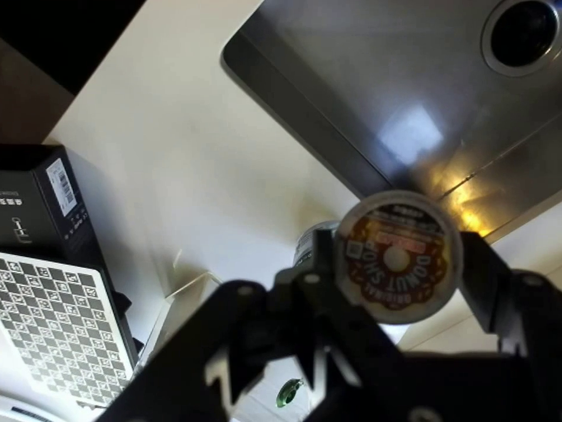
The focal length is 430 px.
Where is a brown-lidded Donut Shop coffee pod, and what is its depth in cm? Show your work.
Pixel: (397, 242)
Endpoints: (398, 190), (398, 324)
Span in pixels = 324 - 190 = 134 px
Physical span ≈ 4.9 cm
Depth = focal length · physical span / span in pixels = 430 · 4.9 / 134 = 15.7 cm
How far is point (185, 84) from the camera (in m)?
0.47
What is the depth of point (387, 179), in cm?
72.7
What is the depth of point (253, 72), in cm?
54.1
